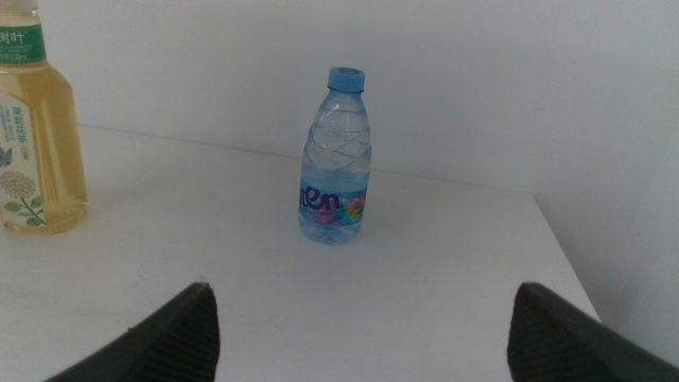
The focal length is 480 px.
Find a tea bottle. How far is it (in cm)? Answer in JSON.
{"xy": [32, 126], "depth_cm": 38.0}
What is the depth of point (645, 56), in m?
0.554
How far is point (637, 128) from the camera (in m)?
0.593
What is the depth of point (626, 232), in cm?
65.7
